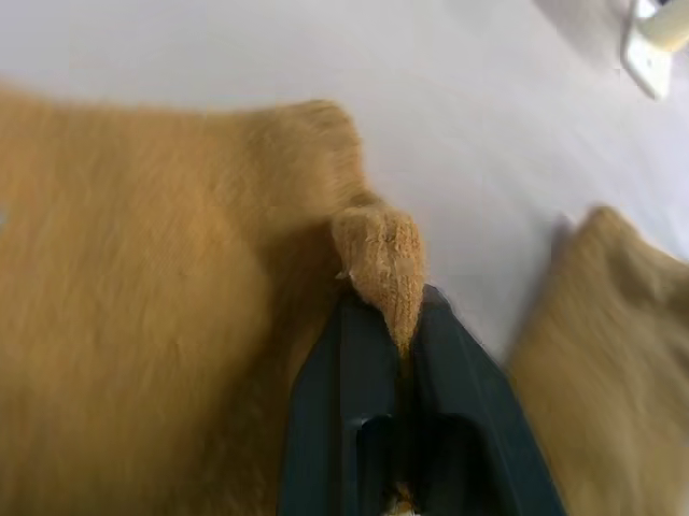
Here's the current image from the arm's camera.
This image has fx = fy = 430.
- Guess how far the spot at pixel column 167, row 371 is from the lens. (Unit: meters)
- 0.07m
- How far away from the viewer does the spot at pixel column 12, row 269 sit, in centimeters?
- 7cm
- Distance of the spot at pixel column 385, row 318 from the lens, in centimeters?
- 7cm
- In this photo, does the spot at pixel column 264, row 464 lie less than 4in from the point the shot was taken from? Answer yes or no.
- yes
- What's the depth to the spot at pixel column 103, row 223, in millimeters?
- 77mm
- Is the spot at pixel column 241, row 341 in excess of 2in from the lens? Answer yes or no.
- yes
